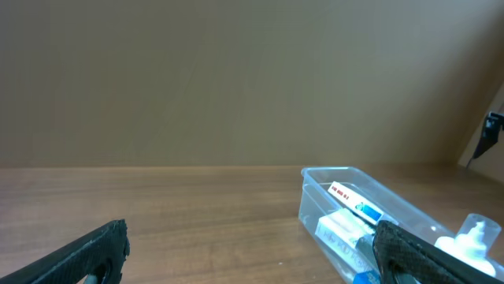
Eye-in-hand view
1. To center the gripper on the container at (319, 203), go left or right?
Right
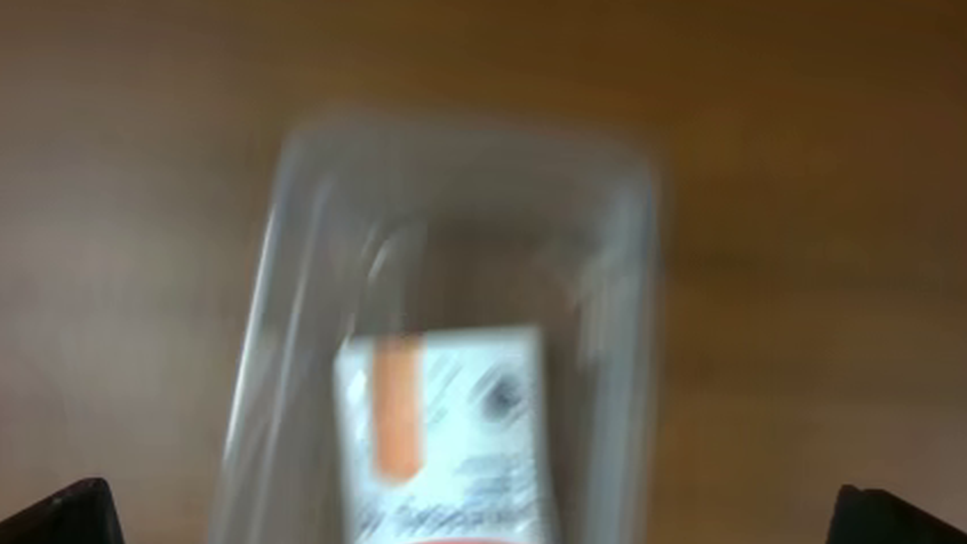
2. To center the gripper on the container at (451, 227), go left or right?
Left
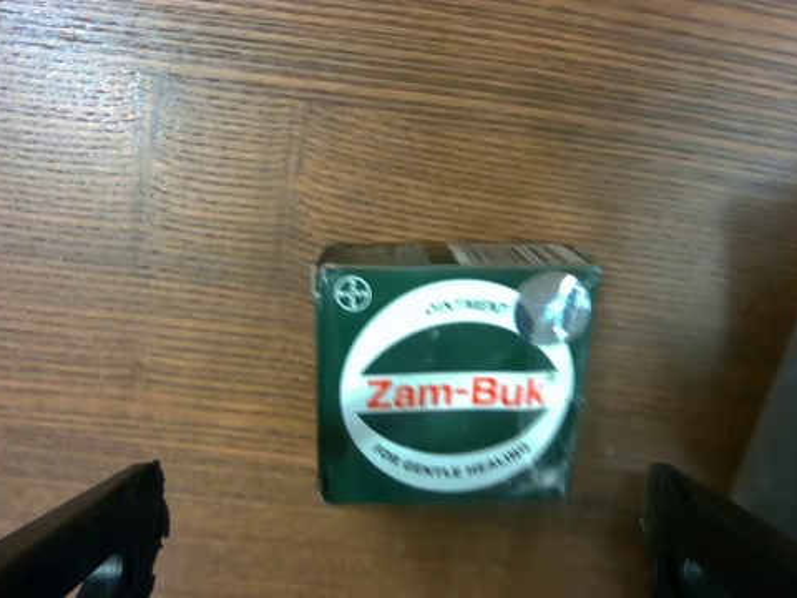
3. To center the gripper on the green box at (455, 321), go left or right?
Right
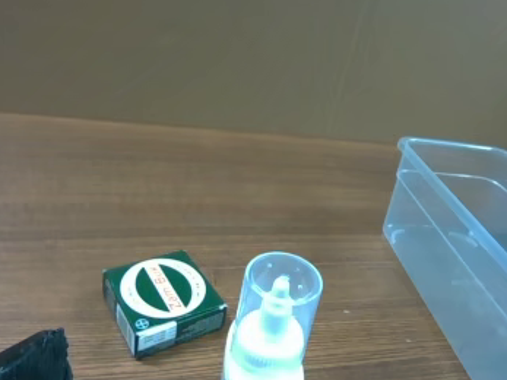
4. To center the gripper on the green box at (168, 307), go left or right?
Left
